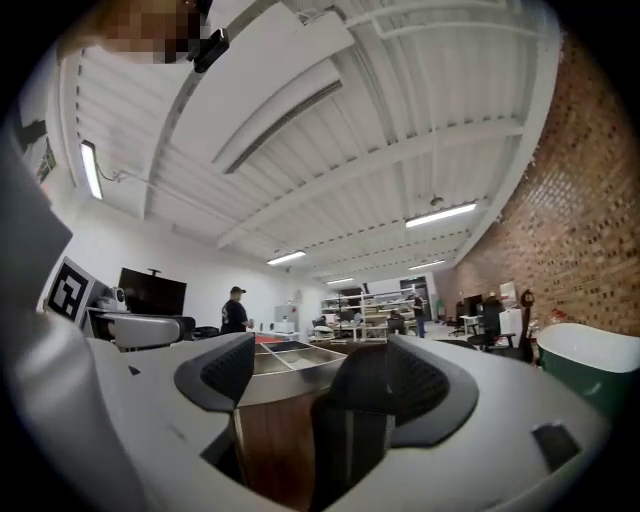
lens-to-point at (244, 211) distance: 8.1 feet.
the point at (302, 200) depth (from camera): 6.6 feet.
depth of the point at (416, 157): 5.0 feet.
